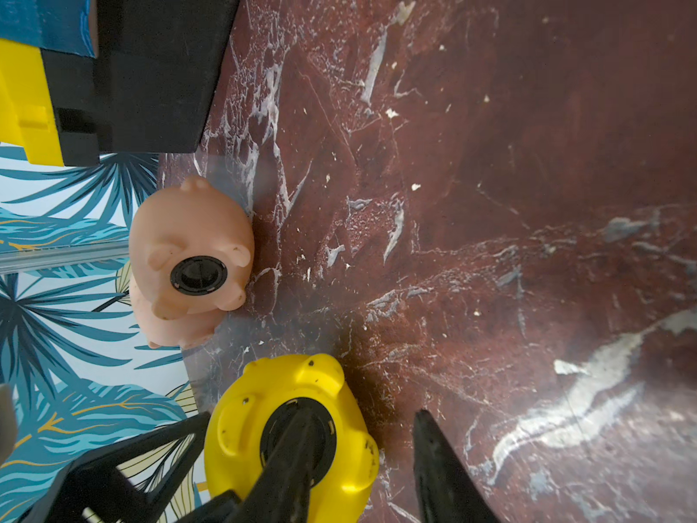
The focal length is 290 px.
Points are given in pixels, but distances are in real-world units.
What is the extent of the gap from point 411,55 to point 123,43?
24.8cm

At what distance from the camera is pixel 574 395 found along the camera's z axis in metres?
0.116

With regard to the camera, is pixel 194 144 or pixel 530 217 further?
pixel 194 144

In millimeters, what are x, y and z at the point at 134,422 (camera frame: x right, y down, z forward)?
(-470, 330, 673)

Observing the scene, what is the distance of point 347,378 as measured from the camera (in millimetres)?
231

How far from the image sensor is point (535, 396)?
0.127 m

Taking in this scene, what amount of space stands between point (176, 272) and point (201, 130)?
201 mm

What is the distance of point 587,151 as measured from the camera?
100 millimetres

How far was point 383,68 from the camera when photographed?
159mm

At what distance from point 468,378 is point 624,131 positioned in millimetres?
117

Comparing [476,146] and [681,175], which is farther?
[476,146]

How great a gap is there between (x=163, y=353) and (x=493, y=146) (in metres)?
0.863

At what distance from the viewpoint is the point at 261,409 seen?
0.605ft

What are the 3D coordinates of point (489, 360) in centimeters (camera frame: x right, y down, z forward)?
(6.9, 4.5, 14.1)

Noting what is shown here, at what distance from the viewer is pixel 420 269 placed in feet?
0.533

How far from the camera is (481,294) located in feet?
0.453

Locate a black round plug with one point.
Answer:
(327, 430)

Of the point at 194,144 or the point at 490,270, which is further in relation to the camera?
the point at 194,144
